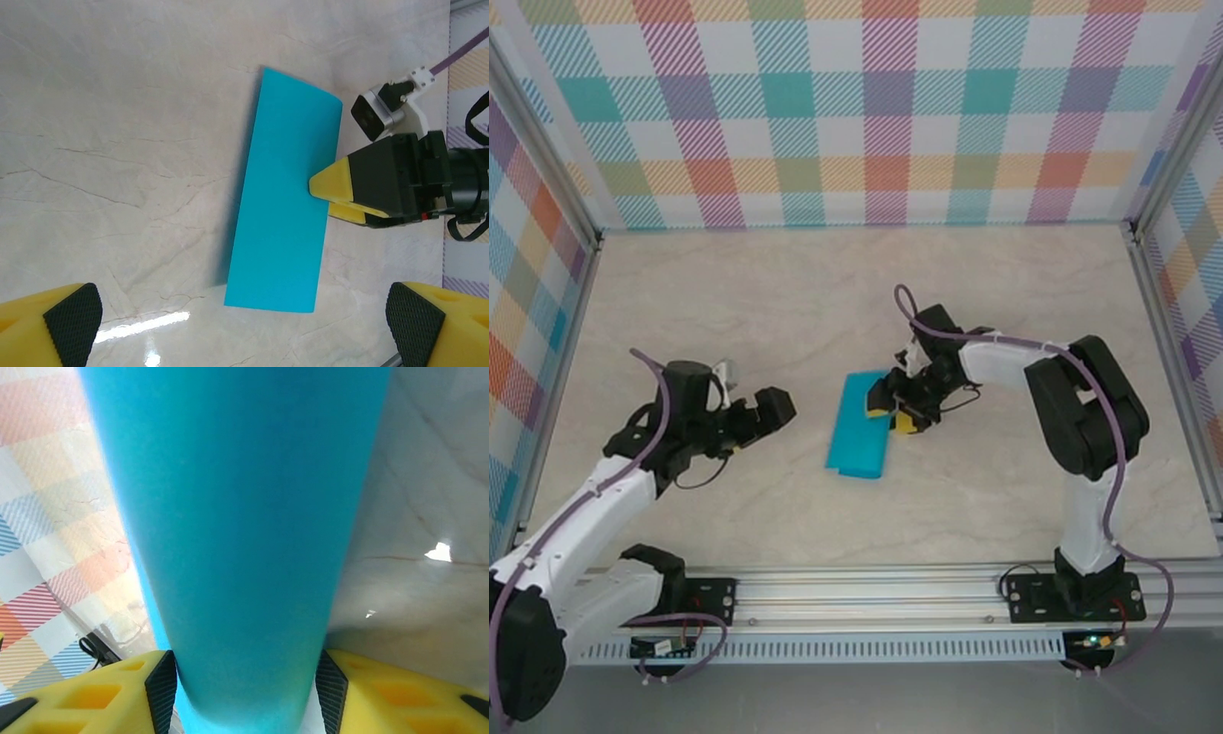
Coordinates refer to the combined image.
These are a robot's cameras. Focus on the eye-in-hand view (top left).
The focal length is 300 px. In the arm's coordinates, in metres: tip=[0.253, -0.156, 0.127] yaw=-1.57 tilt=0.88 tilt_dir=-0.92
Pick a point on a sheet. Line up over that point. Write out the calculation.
Sheet: pixel (286, 191)
Where the gripper would land: (107, 251)
Gap right in the picture ≈ 0.140 m
Gap up in the picture ≈ 0.034 m
Picture right, in the arm's axes = (cos(yaw), sin(yaw)) = (cos(-1.57), sin(-1.57)) = (0.001, -1.000)
Picture up, in the arm's axes = (-sin(yaw), cos(yaw)) = (1.000, 0.001)
Move = gap right * picture right + gap up * picture up = 0.140 * (0.001, -1.000) + 0.034 * (1.000, 0.001) = (0.034, -0.140) m
Goal = tip + move = (0.253, -0.156) + (0.034, -0.140) = (0.287, -0.296) m
Distance to move = sqrt(0.034^2 + (-0.140)^2) = 0.144 m
Already lined up (within 0.02 m)? 0.144 >= 0.02, so no
